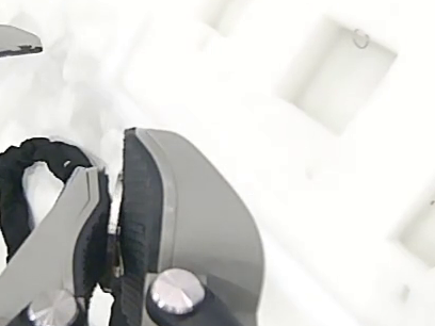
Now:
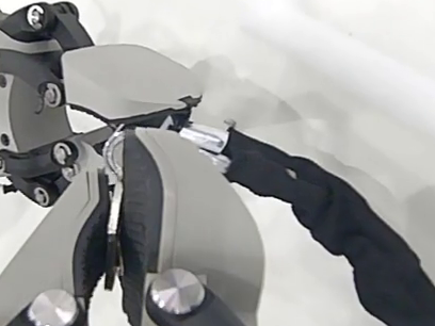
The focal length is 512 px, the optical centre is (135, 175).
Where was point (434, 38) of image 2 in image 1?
[174, 117]
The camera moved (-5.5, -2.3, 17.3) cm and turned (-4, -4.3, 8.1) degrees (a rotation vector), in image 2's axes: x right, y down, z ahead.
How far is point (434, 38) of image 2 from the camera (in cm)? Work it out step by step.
In image 1: (174, 117)
Lens distortion: too large to triangulate
Depth ≈ 16.4 cm
